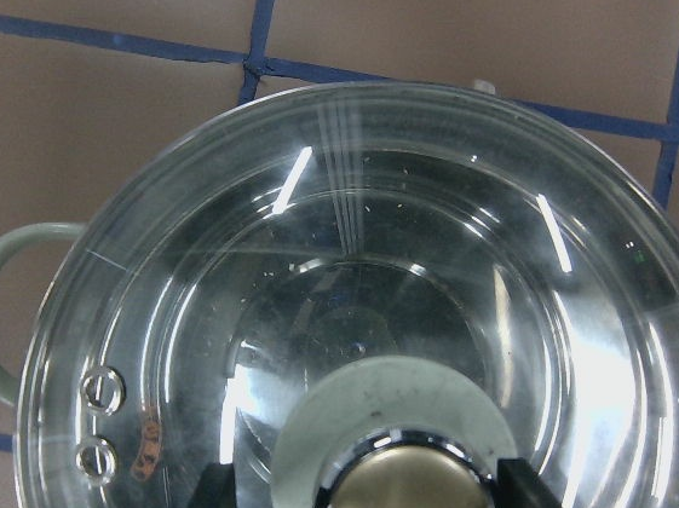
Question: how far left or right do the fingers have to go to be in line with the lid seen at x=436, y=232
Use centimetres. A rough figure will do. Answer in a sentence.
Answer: To be in line with the lid seen at x=436, y=232, the fingertips should slide 4 centimetres right.

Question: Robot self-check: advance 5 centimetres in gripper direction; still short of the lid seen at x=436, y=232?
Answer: yep

